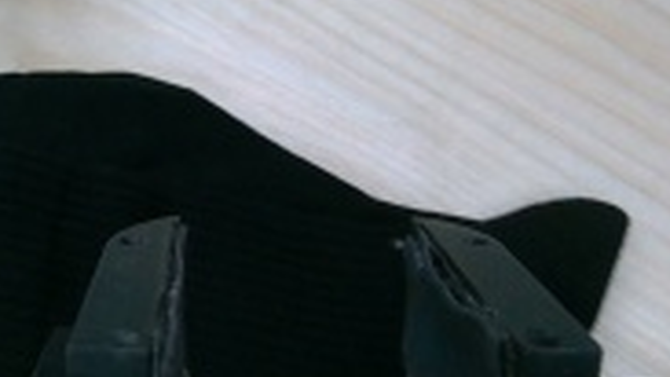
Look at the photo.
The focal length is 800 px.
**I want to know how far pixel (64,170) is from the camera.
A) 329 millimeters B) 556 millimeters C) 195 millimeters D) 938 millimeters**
C

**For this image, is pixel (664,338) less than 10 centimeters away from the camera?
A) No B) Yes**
A

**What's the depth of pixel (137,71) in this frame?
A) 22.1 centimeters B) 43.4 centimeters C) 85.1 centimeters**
A

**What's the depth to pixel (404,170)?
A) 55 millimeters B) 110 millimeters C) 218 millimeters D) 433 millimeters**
C

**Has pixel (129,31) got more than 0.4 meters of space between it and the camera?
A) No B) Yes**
A

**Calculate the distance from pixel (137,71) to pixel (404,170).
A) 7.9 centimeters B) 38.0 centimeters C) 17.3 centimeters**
A

